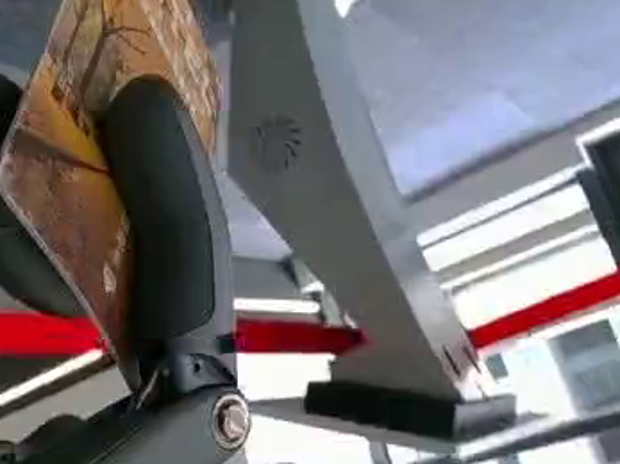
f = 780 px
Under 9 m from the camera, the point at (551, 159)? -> Yes.
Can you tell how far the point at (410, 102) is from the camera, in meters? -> 2.81 m.
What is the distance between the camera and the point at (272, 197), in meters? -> 1.31 m.
